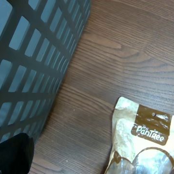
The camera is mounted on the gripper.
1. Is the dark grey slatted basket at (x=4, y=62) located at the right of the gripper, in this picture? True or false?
false
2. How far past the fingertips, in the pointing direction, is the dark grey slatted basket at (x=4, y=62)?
around 47 millimeters
